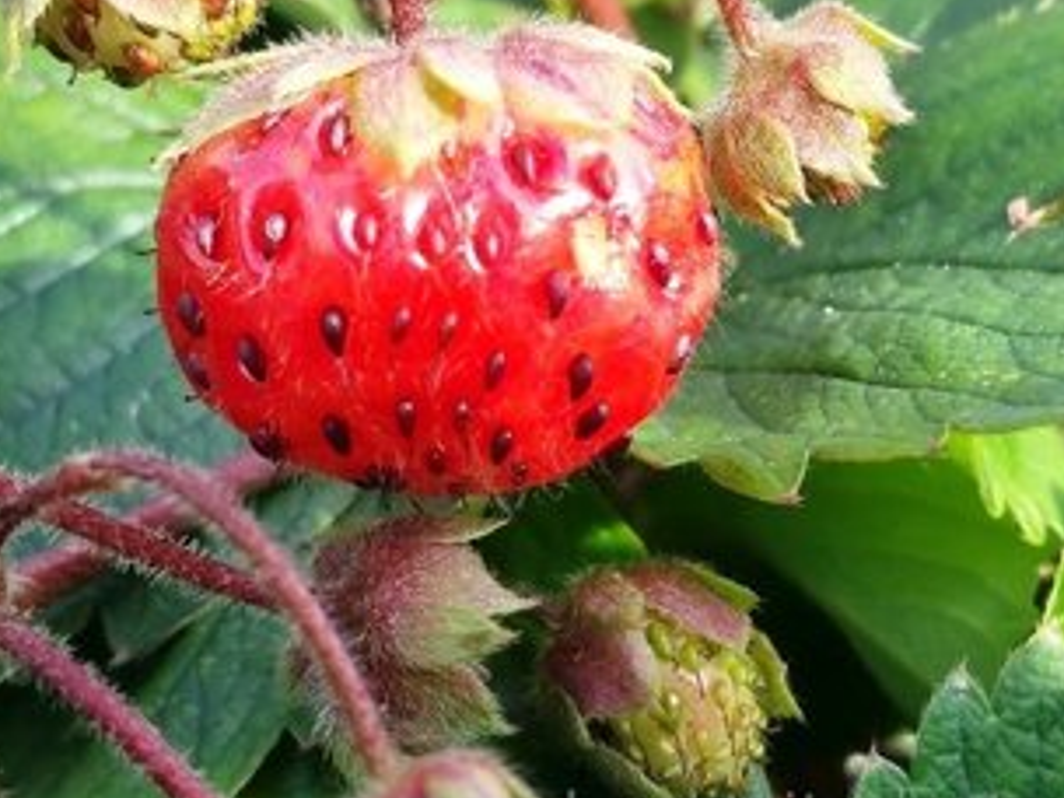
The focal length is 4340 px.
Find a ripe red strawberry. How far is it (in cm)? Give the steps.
Pixel: (442, 257)
Edge pixels: (162, 285), (715, 222)
Apparent span = √((715 - 162)² + (285 - 222)²) = 557 px
Actual span ≈ 2.3 cm
Depth = focal length · actual span / apparent span = 4340 · 2.3 / 557 = 17.9 cm
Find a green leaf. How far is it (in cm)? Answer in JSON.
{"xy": [1044, 292], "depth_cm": 19.3}
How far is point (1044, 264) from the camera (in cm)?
19.4
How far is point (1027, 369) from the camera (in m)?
0.187
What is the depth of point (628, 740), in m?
0.183
